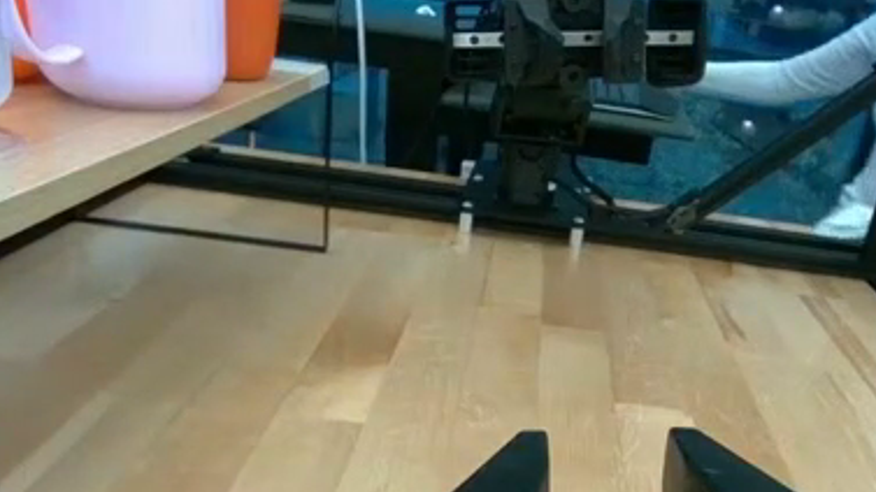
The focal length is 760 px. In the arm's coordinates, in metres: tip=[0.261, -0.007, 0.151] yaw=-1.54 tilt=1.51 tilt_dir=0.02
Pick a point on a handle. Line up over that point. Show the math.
Handle: pixel (31, 54)
Spot straight below the gripper: below the picture
Offset right in the picture ~ -0.229 m
Offset up in the picture ~ 0.238 m
Picture right, in the arm's axes = (cos(yaw), sin(yaw)) = (cos(-1.54), sin(-1.54)) = (0.031, -1.000)
Picture up, in the arm's axes = (-sin(yaw), cos(yaw)) = (1.000, 0.031)
Move = offset right * picture right + offset up * picture up = -0.229 * (0.031, -1.000) + 0.238 * (1.000, 0.031) = (0.231, 0.236) m
Target = tip + move = (0.261, -0.007) + (0.231, 0.236) = (0.492, 0.229) m
Length of the move = sqrt(0.231**2 + 0.236**2) = 0.330 m
Lined up before the move (within 0.02 m)? 0.330 >= 0.02, so no
